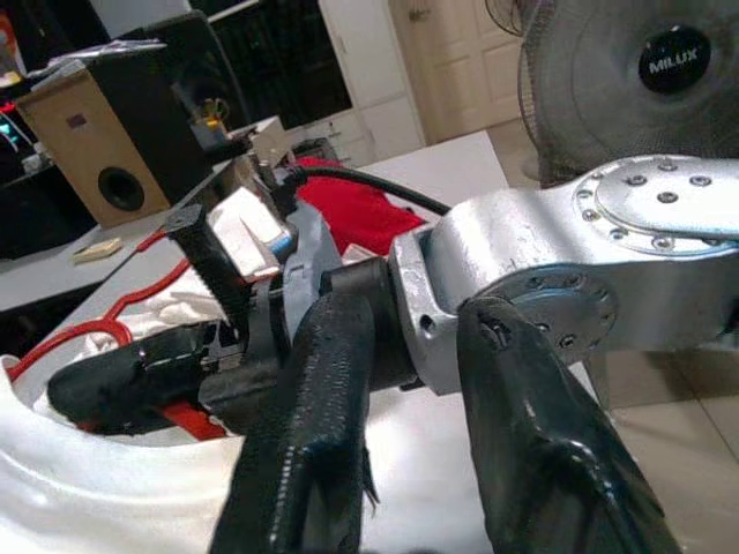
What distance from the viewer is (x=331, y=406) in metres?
0.062

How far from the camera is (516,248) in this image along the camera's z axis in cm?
14.2

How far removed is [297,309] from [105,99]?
3.385ft

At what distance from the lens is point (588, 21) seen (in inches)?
19.69

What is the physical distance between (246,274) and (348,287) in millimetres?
39

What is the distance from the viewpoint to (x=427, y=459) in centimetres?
30.9

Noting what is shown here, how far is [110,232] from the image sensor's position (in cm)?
108.2

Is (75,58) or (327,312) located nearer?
(327,312)

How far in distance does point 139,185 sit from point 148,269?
350 millimetres

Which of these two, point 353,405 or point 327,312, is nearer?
point 353,405

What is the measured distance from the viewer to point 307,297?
0.513 ft

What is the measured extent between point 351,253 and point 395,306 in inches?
14.13

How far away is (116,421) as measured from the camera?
7.56 inches

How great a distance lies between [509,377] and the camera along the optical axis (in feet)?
0.225

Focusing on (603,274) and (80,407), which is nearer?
(603,274)

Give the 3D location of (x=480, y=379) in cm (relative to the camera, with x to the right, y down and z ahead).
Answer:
(1.7, 1.6, 7.7)

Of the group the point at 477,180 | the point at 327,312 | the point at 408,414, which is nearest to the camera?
the point at 327,312

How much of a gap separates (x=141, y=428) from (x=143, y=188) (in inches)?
39.37

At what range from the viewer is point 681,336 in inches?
6.22

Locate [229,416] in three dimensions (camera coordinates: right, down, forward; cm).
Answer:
(-4.8, 4.5, 15.5)

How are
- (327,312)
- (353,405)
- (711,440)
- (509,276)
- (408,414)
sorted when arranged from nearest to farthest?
(353,405)
(327,312)
(509,276)
(408,414)
(711,440)

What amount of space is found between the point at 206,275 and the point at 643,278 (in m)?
0.139

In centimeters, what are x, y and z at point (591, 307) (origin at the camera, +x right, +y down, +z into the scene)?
(6.8, 0.9, 14.7)
